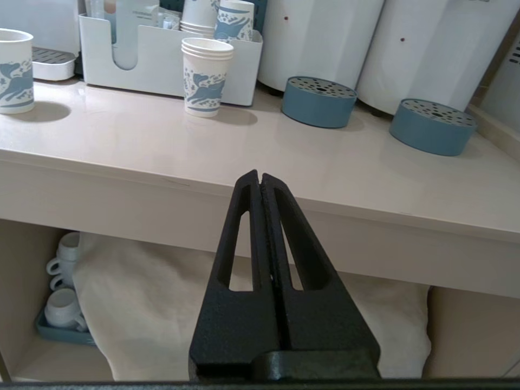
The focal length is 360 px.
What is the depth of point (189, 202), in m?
0.396
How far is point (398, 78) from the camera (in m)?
0.613
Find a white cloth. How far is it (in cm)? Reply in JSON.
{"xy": [141, 279], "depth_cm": 68.0}
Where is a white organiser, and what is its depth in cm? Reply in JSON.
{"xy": [155, 76], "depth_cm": 56.7}
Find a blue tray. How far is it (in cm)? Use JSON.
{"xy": [52, 333], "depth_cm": 71.8}
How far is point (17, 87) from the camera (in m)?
0.431
